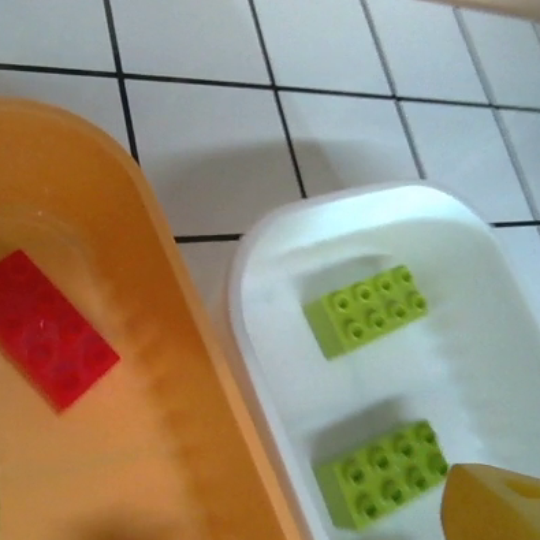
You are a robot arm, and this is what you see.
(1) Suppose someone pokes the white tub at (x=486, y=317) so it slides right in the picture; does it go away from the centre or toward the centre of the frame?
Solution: away from the centre
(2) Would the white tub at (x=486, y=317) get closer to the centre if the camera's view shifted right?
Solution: yes
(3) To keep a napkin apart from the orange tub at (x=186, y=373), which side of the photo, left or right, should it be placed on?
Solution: right
